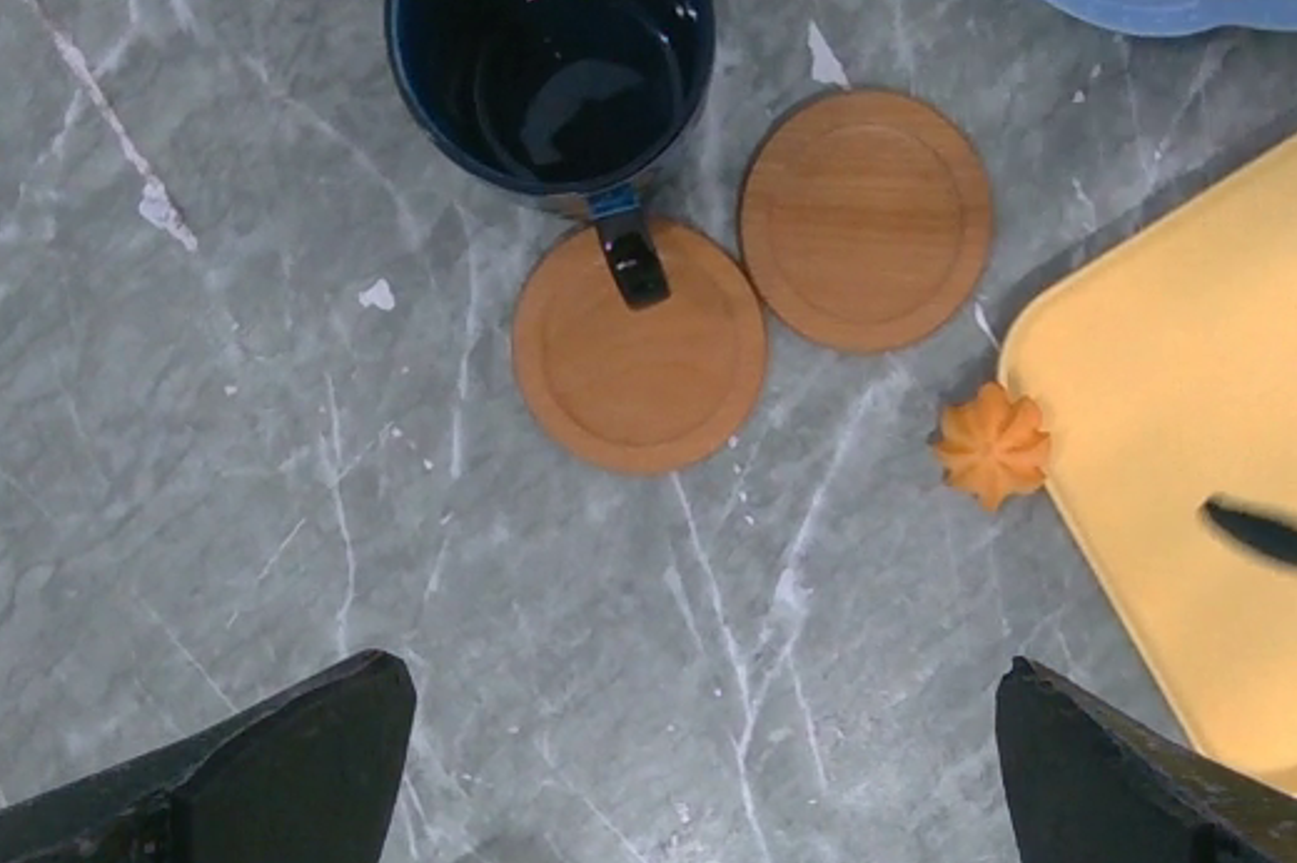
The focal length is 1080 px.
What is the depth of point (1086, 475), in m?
0.40
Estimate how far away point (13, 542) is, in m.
0.39
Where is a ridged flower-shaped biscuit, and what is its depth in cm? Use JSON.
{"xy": [996, 442], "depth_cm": 37.9}
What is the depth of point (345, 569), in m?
0.40
